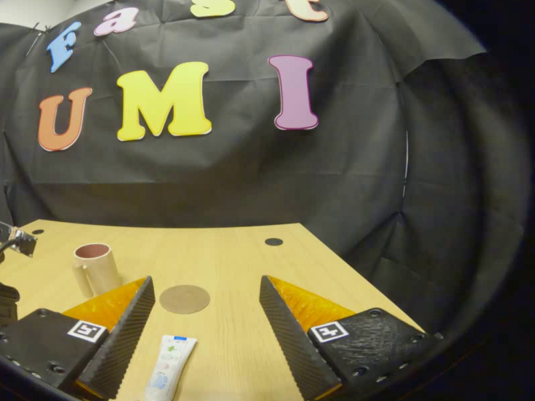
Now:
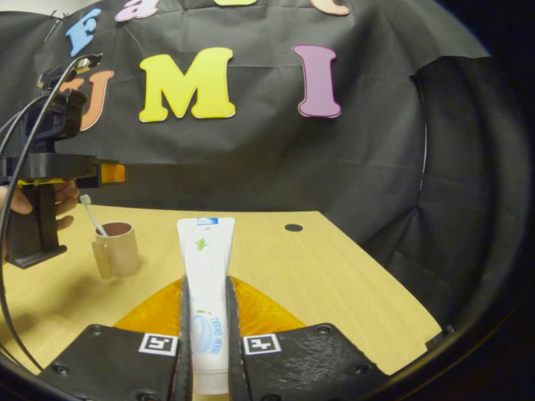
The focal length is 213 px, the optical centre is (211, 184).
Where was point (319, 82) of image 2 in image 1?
[296, 94]
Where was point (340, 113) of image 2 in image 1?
[317, 124]
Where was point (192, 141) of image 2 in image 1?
[169, 159]
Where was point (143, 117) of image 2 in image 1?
[121, 136]
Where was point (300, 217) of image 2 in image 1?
[280, 230]
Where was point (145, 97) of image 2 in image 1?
[123, 115]
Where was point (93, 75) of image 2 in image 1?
[72, 92]
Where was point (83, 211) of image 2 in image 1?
[66, 230]
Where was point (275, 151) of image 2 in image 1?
[253, 165]
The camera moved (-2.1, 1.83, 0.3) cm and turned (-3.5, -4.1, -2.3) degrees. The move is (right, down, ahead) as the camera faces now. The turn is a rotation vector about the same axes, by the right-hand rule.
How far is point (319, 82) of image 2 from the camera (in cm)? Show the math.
Match in image 1: (296, 94)
Lens distortion: too large to triangulate
Depth by eye ≈ 53.9 cm
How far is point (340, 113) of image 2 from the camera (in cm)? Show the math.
Match in image 1: (317, 124)
Lens distortion: too large to triangulate
Depth by eye ≈ 55.4 cm
